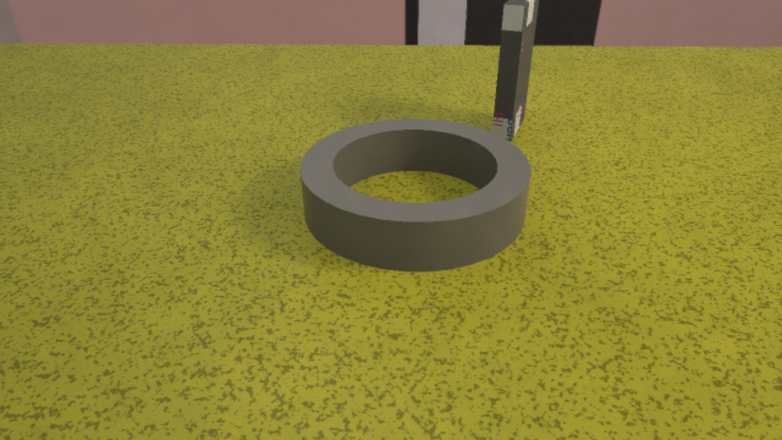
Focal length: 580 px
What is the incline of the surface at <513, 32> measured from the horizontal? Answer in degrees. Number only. 90
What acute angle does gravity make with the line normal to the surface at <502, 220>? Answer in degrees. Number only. 90
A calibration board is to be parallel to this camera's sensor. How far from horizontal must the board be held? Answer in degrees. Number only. 58
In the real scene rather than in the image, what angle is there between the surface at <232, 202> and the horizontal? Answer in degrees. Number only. 0
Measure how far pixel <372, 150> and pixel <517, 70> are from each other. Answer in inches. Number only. 3.7
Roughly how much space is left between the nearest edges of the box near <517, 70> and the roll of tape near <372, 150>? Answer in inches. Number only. 1.5
